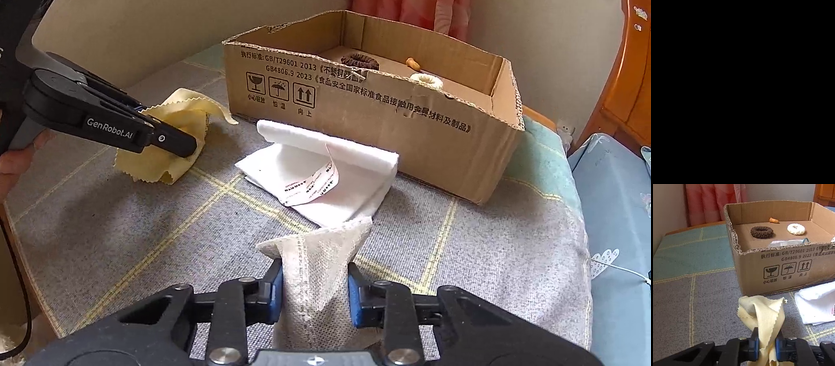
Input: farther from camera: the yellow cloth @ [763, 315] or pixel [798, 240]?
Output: pixel [798, 240]
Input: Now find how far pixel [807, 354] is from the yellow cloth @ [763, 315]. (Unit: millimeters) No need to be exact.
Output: 62 millimetres
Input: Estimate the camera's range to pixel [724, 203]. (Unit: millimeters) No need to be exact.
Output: 760 millimetres
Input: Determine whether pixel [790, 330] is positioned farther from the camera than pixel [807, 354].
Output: yes
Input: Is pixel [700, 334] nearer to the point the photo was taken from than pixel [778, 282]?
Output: yes
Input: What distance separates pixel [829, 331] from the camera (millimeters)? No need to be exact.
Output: 168 millimetres
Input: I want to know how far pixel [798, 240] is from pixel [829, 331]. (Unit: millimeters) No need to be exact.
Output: 160 millimetres
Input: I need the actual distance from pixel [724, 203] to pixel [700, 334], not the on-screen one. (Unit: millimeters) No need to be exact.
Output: 736 millimetres
